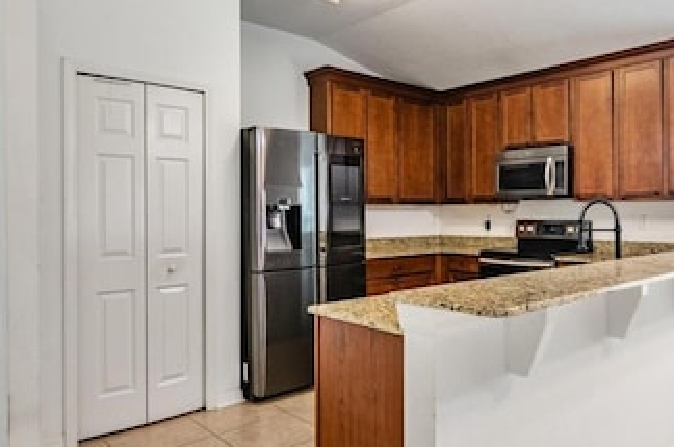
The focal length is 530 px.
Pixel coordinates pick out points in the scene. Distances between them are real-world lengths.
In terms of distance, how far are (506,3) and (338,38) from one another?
66.2 inches

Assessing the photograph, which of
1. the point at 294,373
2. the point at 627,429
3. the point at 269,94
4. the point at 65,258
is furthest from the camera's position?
the point at 269,94

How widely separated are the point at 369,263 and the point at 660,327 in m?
2.65

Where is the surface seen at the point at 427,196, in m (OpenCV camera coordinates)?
(0.99, -0.29, 5.44)

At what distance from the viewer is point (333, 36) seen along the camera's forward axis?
191 inches

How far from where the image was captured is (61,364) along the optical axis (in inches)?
128

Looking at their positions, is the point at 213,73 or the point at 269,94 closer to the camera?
the point at 213,73

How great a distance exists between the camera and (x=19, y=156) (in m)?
3.04

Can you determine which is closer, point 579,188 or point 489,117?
point 579,188

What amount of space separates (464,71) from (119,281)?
11.1 ft

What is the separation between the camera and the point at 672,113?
3.59 meters

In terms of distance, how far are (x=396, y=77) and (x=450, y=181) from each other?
3.91 feet

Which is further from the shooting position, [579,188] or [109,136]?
[579,188]

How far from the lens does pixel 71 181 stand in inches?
128

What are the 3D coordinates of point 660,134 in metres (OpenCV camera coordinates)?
(2.50, -0.69, 3.67)

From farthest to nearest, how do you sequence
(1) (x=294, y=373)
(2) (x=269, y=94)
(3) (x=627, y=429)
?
(2) (x=269, y=94) → (1) (x=294, y=373) → (3) (x=627, y=429)

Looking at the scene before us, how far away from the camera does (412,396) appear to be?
1581 mm

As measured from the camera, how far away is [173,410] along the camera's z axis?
3645mm

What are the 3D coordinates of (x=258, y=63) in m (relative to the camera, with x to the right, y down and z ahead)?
(-0.60, -1.37, 4.71)

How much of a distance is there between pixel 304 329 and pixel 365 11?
8.24ft

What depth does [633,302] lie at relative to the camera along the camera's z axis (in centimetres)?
209

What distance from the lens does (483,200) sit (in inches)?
202

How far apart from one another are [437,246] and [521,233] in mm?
1101
